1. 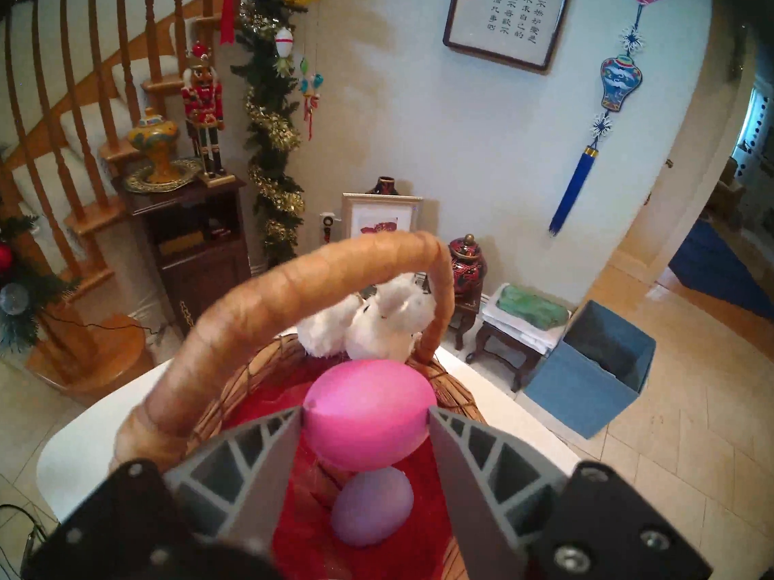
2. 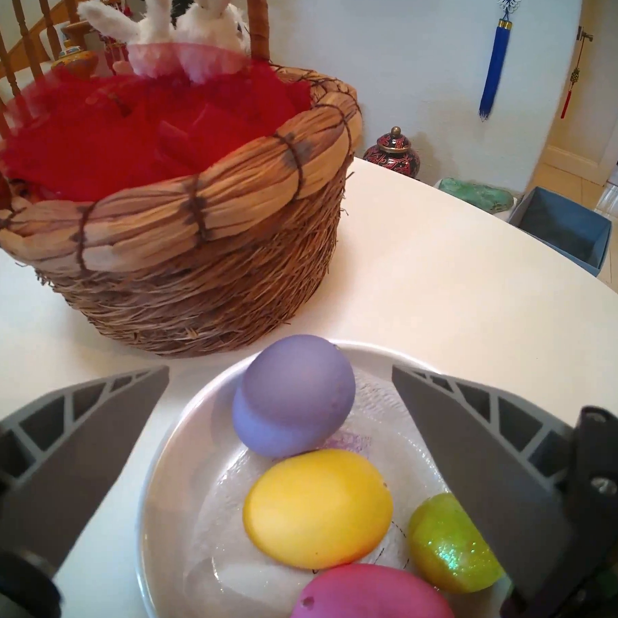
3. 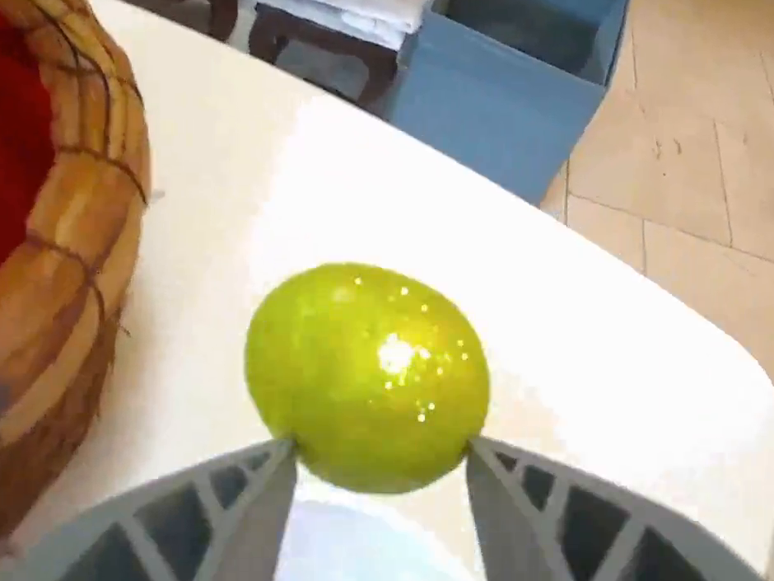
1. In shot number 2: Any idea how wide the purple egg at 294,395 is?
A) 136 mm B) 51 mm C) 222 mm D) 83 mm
B)
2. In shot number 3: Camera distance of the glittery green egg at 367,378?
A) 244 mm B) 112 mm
B)
